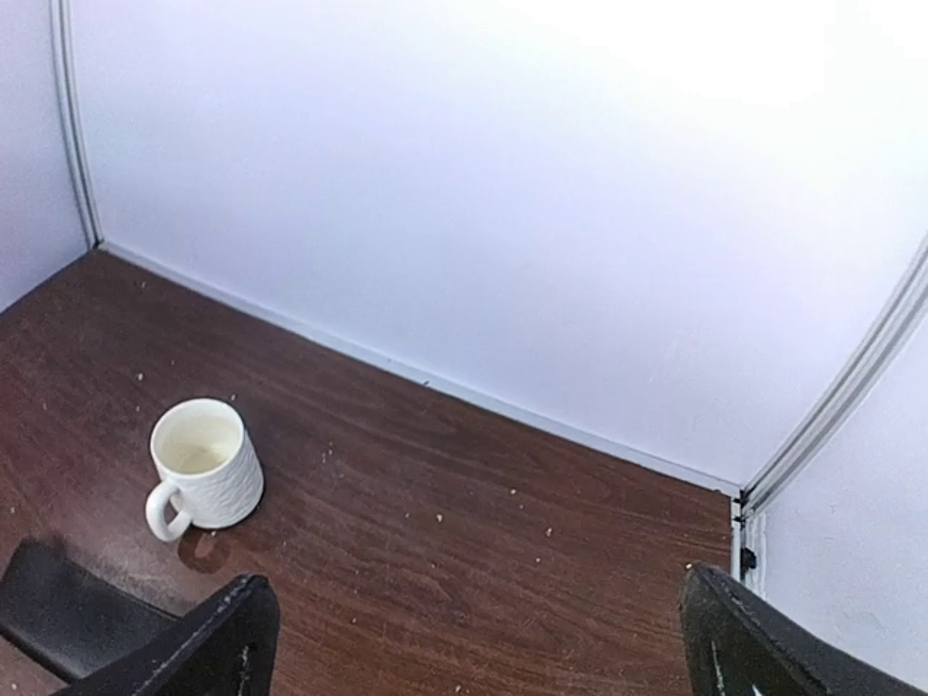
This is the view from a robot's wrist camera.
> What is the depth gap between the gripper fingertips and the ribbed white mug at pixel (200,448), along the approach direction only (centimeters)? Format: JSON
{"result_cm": 27.8}
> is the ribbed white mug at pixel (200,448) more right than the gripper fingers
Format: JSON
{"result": false}
